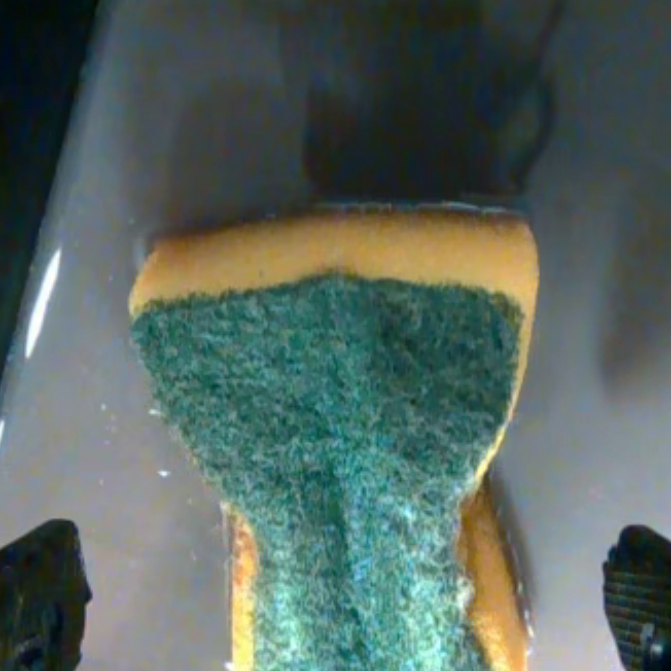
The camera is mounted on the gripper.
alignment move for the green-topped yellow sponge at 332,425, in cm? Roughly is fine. To point right at the green-topped yellow sponge at 332,425, I need to shift 0 cm to the left and 2 cm up.
